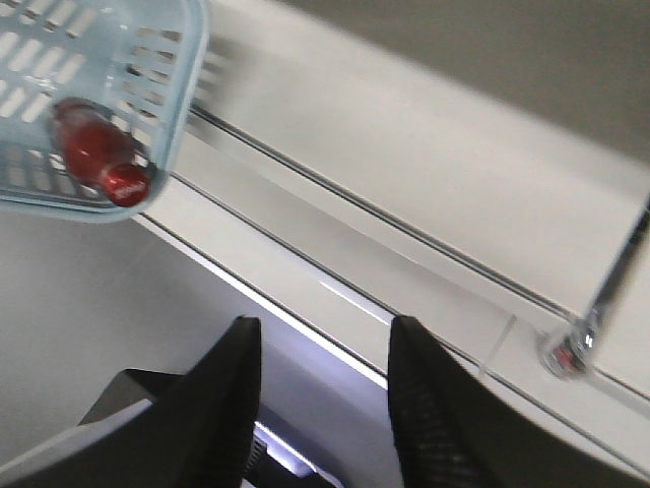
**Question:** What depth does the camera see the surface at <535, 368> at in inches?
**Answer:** 24.6 in.

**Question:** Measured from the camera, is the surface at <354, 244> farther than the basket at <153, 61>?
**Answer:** Yes.

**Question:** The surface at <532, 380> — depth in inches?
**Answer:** 24.5 in.

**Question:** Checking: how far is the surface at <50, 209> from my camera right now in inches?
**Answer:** 14.4 in.

